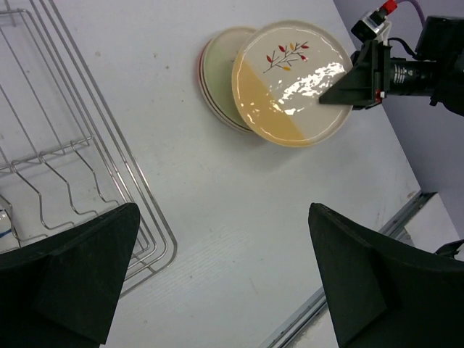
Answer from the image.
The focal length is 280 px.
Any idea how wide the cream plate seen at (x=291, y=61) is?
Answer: 7 inches
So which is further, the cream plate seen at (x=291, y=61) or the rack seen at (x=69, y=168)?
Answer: the cream plate
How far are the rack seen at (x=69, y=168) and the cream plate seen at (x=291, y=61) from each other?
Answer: 15 inches
